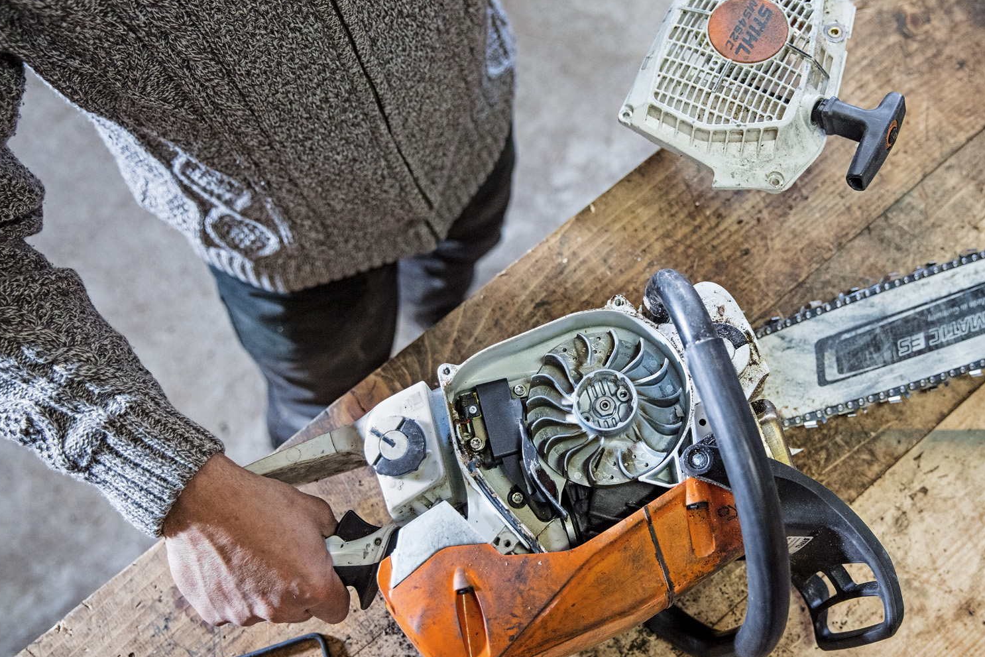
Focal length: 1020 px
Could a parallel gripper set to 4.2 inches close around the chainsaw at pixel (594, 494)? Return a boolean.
False
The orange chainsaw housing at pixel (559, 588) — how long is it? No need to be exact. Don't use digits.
Nine inches
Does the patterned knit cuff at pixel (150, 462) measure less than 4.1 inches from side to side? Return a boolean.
True
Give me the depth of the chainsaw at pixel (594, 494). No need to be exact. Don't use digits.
Twenty-nine inches
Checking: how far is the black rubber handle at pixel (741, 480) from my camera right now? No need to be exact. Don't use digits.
Twenty-four inches
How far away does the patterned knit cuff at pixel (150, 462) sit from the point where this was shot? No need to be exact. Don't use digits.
Twenty-seven inches
